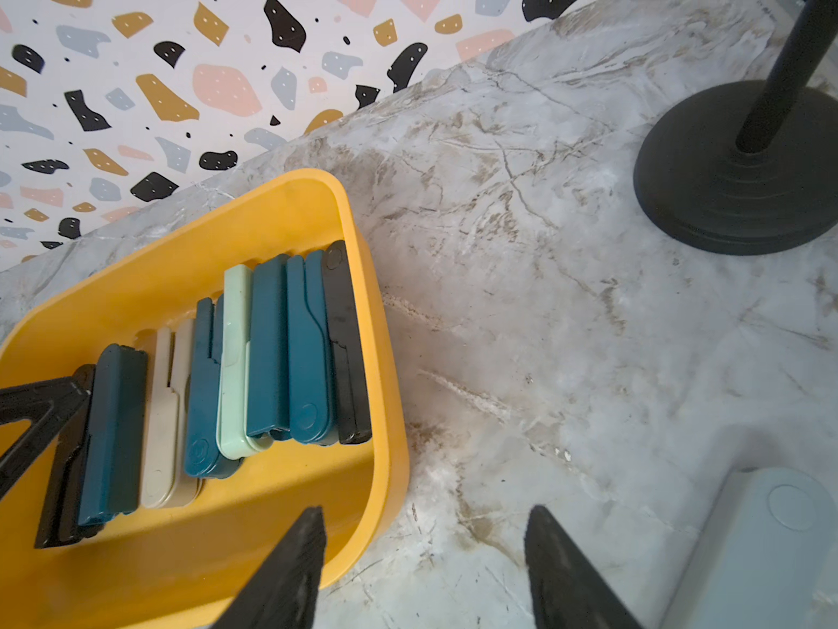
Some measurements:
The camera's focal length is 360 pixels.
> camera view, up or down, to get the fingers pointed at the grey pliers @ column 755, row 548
down
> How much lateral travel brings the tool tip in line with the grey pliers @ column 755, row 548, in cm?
14 centimetres to the right
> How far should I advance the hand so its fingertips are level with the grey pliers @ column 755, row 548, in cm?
about 3 centimetres
